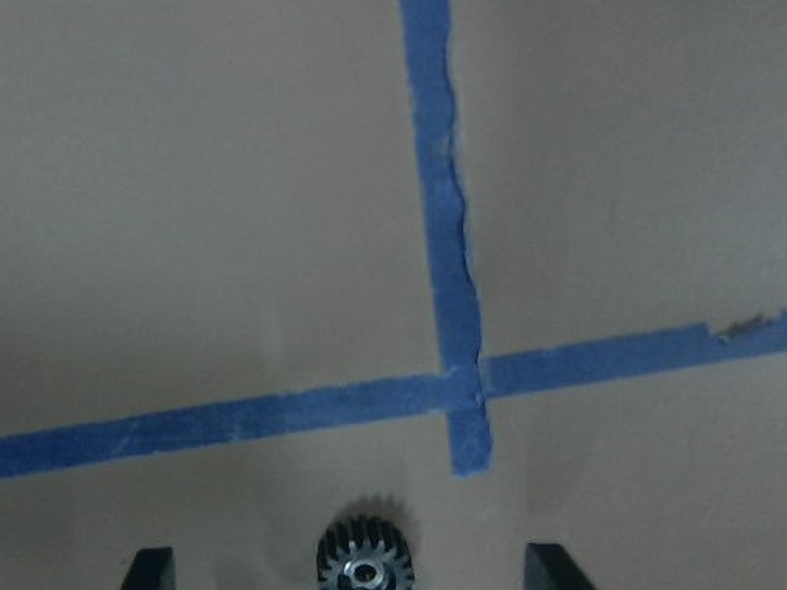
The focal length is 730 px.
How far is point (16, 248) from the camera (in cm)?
15.3
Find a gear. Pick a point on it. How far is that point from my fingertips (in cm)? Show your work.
Where the fingertips would meet: at (346, 574), depth ~ 16.0 cm
Gear: at (365, 561), depth ~ 16.5 cm
Forward = object depth - fingertip depth = 16.5 - 16.0 = 0.5 cm
Right of the fingertips ~ 0.5 cm
Down from the fingertips ~ -0.1 cm
Straight-line distance = sqrt(forward**2 + right**2 + down**2) = sqrt(0.5**2 + 0.5**2 + (-0.1)**2) = 0.7 cm
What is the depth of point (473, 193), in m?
0.15
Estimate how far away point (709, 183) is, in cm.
15.3
